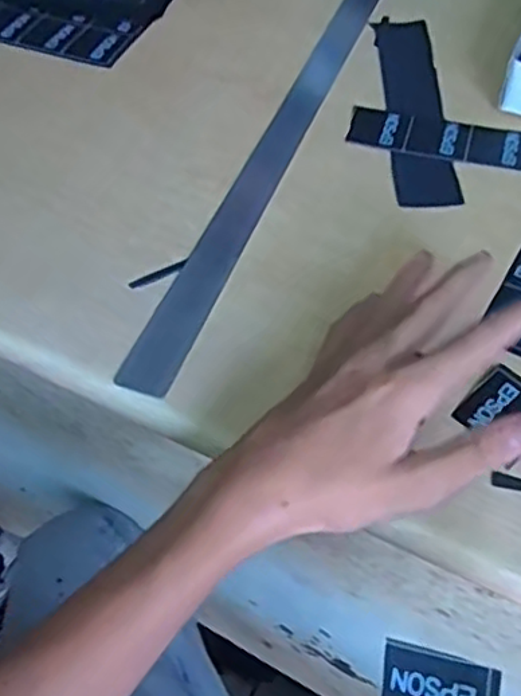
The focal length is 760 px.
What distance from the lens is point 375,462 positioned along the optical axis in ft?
1.046

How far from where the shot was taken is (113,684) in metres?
0.330

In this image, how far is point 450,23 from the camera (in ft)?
1.912

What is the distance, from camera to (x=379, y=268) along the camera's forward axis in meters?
0.437

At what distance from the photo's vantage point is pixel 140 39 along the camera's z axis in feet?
1.930

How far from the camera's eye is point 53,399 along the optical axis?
527 mm

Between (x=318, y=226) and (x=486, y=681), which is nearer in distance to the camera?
(x=486, y=681)

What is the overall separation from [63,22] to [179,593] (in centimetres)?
47.3

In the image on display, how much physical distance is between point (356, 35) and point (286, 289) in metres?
0.258

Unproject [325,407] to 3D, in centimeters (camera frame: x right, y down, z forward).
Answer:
(2.8, 2.6, 32.7)

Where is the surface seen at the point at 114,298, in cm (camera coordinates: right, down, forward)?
(-8.2, -2.7, 43.2)

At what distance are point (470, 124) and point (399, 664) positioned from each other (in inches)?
14.05

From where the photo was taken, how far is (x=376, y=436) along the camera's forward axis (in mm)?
321

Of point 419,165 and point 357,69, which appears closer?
point 419,165

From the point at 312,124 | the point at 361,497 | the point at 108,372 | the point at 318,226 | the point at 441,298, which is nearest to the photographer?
the point at 361,497

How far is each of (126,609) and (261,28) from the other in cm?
44.9

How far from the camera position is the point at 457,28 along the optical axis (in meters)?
0.580

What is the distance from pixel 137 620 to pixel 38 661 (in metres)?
0.044

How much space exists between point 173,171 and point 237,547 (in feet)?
0.864

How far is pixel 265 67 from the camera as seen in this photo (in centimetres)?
55.6

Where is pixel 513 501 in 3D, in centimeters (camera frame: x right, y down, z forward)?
(11.6, 7.1, 34.5)

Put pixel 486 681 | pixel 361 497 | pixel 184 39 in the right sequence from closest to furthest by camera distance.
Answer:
pixel 486 681, pixel 361 497, pixel 184 39

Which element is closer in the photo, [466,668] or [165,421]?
[466,668]
